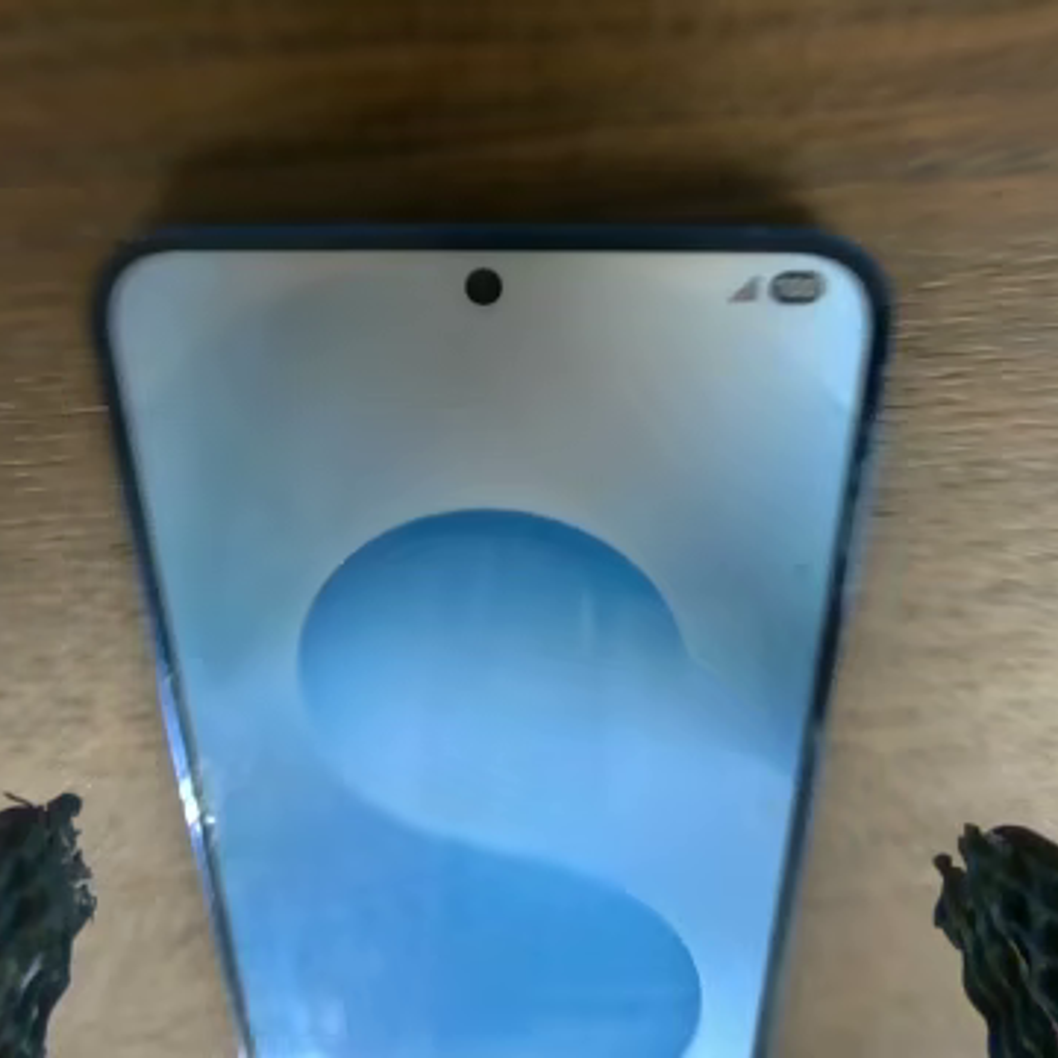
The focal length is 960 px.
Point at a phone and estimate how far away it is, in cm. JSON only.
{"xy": [495, 439], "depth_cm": 9.3}
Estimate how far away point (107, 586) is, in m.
0.11
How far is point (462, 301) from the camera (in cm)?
8.7
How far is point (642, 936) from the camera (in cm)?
11.9
